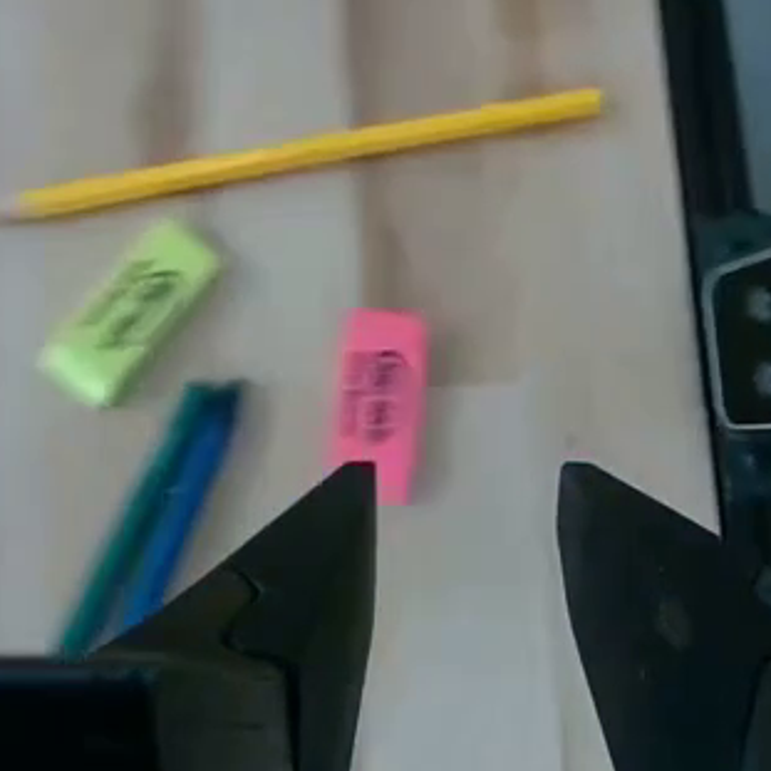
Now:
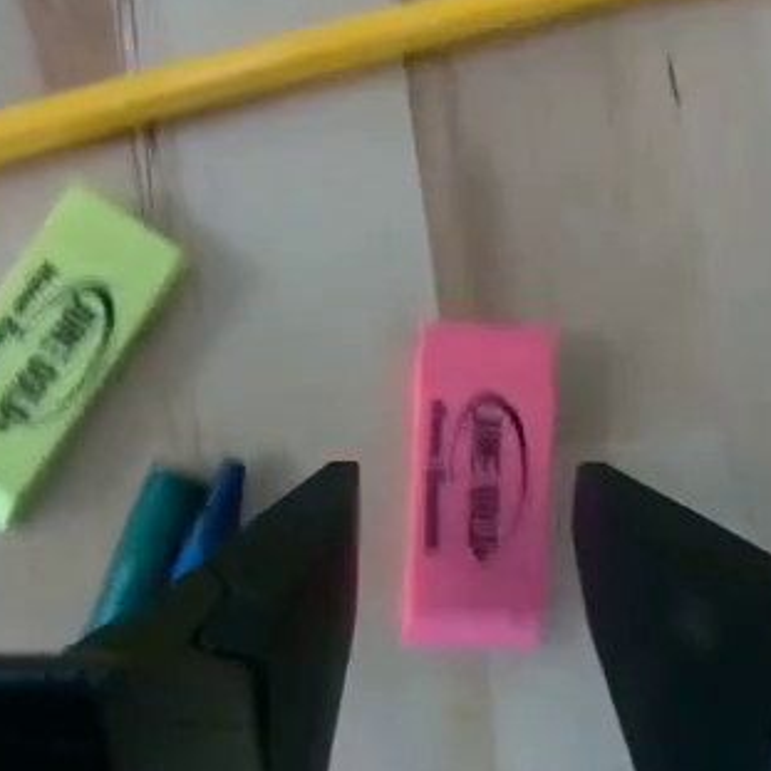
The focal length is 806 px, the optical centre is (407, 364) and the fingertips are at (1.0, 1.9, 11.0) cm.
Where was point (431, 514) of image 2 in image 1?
[348, 414]
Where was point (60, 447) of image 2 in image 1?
[141, 360]
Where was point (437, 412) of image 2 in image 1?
[357, 359]
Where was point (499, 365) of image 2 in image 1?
[397, 336]
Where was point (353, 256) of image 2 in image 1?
[315, 268]
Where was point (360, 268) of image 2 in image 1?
[319, 276]
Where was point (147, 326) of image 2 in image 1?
[195, 297]
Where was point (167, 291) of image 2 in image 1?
[210, 279]
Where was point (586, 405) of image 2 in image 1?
[447, 363]
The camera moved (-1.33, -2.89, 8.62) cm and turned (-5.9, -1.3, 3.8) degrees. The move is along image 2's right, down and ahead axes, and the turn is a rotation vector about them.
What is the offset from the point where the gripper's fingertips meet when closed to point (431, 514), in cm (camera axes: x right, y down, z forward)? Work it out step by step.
In image 1: (348, 414)
Lens distortion: small
With the camera's turn undone = (348, 414) rotated by (5.9, 1.3, -3.8) degrees = (367, 334)
Disparity in y = 334 − 514 = -180 px
Pixels from centre = 334 − 364 = -30 px
Depth = (focal length × move down − pixels from centre × move ahead) ÷ disparity = (806 × (-2.89) − (-30) × 8.62) ÷ (-180) = (-2329.34 − (-258.6)) ÷ (-180) = -2070.74 ÷ (-180) = 11.5 cm
Right of the camera = (x − centre x) × depth ÷ focal length = (431 − 407) × 11.5 ÷ 806 = 0.3 cm
Down from the camera = (y − centre y) × depth ÷ focal length = (514 − 364) × 11.5 ÷ 806 = 2.1 cm
Offset = (right, down, depth) − fingertips = (0.3, 2.1, 11.5) − (1.0, 1.9, 11.0) = (-0.7, 0.2, 0.5) cm
Is that point where the fingertips would close? yes
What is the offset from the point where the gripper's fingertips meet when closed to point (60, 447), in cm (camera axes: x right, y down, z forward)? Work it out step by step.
In image 1: (141, 360)
Lens distortion: small
With the camera's turn undone = (141, 360) rotated by (5.9, 1.3, -3.8) degrees = (158, 294)
Disparity in y = 294 − 447 = -153 px
Pixels from centre = 294 − 364 = -70 px
Depth = (focal length × move down − pixels from centre × move ahead) ÷ disparity = (806 × (-2.89) − (-70) × 8.62) ÷ (-153) = (-2329.34 − (-603.4)) ÷ (-153) = -1725.94 ÷ (-153) = 11.3 cm
Right of the camera = (x − centre x) × depth ÷ focal length = (60 − 407) × 11.3 ÷ 806 = -4.9 cm
Down from the camera = (y − centre y) × depth ÷ focal length = (447 − 364) × 11.3 ÷ 806 = 1.2 cm
Offset = (right, down, depth) − fingertips = (-4.9, 1.2, 11.3) − (1.0, 1.9, 11.0) = (-5.9, -0.7, 0.3) cm
Is that point where the fingertips would close? no
